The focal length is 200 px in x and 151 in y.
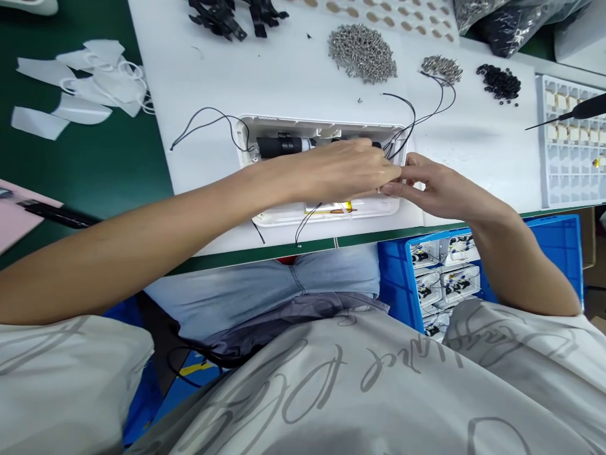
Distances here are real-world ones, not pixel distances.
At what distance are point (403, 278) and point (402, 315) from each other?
17.3 centimetres

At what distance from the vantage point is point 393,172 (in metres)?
0.18

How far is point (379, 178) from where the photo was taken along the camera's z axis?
0.550ft

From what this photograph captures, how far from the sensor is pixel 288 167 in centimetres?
17.2

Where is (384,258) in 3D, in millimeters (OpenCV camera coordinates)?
(255, 125, 587)

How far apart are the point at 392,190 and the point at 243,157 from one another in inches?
6.51

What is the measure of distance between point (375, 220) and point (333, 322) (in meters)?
0.21

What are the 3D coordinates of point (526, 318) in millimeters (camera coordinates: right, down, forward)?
(271, 147, 203)

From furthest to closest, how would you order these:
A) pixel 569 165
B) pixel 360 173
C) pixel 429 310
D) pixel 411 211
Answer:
pixel 429 310 > pixel 569 165 > pixel 411 211 > pixel 360 173

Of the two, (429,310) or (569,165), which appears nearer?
(569,165)

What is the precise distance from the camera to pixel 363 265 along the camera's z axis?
1.615ft

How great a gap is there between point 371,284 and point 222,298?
0.33 meters

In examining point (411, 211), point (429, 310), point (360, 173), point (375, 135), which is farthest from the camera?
point (429, 310)

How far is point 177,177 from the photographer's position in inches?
8.51

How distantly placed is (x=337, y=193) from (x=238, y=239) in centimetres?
12.9

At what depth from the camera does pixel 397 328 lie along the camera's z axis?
0.25m

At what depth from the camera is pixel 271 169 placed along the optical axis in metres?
0.17

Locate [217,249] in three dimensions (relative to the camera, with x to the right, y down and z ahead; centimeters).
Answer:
(-9.1, 3.1, 23.3)

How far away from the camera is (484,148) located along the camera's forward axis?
295 millimetres

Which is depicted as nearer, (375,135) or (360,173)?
(360,173)

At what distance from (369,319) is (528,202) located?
1.434 ft

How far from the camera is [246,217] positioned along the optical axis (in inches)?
6.81
